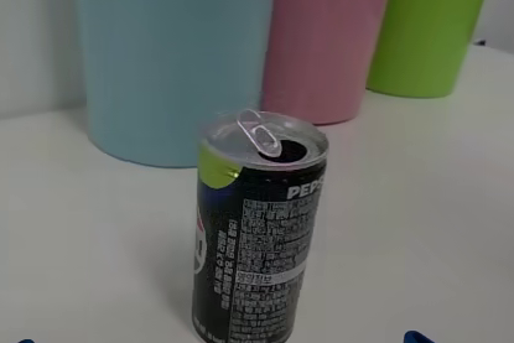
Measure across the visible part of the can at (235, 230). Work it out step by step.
Physical span ≈ 4.9 cm
Endpoints: (196, 225), (310, 242)
Apparent span = √((310 - 196)² + (242 - 225)²) = 115 px
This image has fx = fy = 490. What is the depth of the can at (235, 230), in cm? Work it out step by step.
Distance from the camera = focal length · physical span / apparent span = 490 · 4.9 / 115 = 20.9 cm
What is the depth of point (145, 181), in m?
0.372
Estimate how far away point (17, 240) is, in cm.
29.8
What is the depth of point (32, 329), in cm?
23.8
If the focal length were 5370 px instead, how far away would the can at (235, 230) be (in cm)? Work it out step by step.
Distance from the camera = focal length · physical span / apparent span = 5370 · 4.9 / 115 = 228.8 cm
